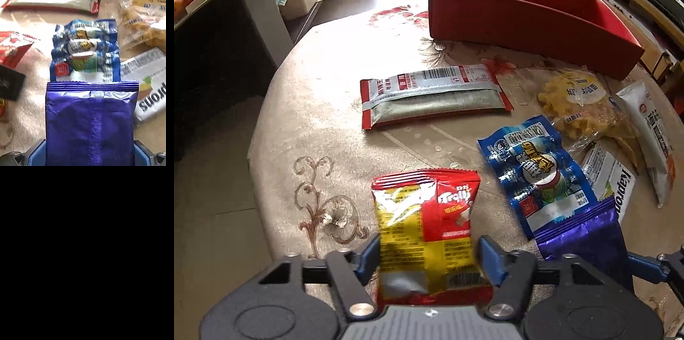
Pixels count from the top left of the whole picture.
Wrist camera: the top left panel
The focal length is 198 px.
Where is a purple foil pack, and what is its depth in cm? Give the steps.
Position in the image: (90, 135)
Edge pixels: (45, 140), (133, 141)
Apparent span = sqrt((133 - 45)^2 + (141 - 140)^2) = 88 px
Physical span: about 5.7 cm
Distance from the camera = focal length * physical span / apparent span = 198 * 5.7 / 88 = 12.8 cm
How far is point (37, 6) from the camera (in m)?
0.223
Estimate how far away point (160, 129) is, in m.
0.165
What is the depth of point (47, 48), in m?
0.199
